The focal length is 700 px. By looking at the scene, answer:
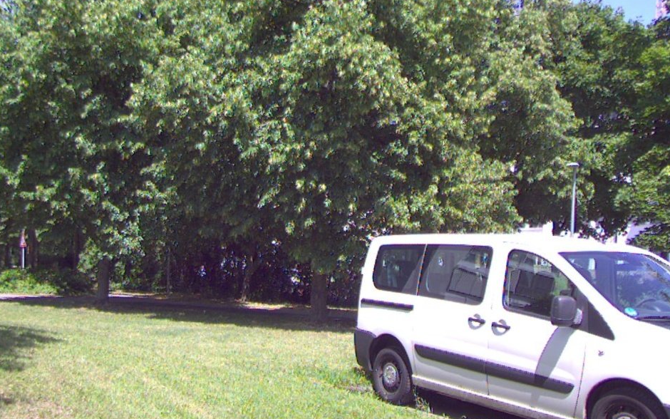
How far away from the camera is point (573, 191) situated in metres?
23.8

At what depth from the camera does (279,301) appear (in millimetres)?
25220

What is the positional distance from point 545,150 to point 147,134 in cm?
1169

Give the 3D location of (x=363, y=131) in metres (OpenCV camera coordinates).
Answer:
(0.60, -1.66, 16.14)

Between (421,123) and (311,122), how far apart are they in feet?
7.69

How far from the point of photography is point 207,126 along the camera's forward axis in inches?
598

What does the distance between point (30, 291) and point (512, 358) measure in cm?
2158

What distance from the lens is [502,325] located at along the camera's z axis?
681 centimetres

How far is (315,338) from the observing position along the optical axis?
1301cm

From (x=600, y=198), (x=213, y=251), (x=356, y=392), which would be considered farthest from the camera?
(x=213, y=251)

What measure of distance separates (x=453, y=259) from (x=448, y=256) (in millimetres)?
72

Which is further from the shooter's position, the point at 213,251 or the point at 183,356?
the point at 213,251

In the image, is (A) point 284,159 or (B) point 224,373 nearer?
(B) point 224,373

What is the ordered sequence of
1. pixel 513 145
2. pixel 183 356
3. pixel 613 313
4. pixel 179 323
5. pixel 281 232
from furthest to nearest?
pixel 513 145
pixel 281 232
pixel 179 323
pixel 183 356
pixel 613 313

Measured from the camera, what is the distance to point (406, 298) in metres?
8.00

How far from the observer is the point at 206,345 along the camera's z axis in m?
10.7

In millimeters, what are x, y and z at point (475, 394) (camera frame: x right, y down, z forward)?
(1384, 1766, 7045)

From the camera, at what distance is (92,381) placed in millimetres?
5836

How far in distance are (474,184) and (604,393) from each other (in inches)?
454

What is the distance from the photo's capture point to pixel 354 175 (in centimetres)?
1518

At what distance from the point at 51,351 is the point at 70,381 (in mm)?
1416

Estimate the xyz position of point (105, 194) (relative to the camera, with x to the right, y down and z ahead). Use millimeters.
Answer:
(-6184, -392, 18477)
